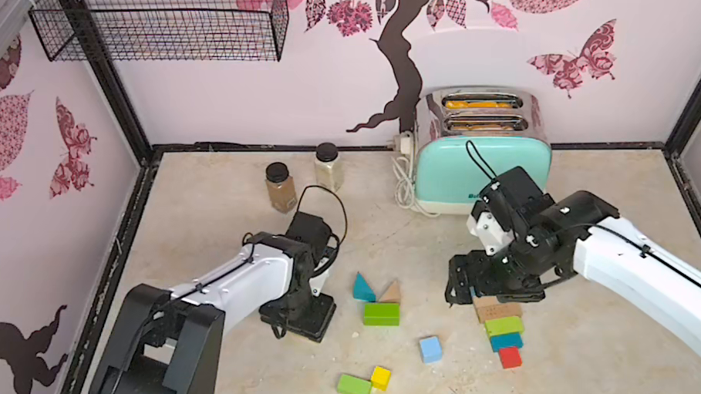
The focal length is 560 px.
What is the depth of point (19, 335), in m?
0.870
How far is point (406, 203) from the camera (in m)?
1.071
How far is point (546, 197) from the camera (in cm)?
67.6
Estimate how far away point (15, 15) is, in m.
0.806
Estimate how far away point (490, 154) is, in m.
1.023
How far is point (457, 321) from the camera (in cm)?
97.6
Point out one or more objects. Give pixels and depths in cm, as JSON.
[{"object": "teal block", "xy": [498, 342], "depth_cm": 94.5}, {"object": "green block", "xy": [358, 388], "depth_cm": 88.6}, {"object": "brown spice jar black lid", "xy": [283, 193], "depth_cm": 108.1}, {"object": "black wire basket", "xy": [76, 20], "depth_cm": 98.5}, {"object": "white toaster power cable", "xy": [402, 159], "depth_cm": 110.1}]
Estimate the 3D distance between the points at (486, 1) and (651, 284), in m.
0.670
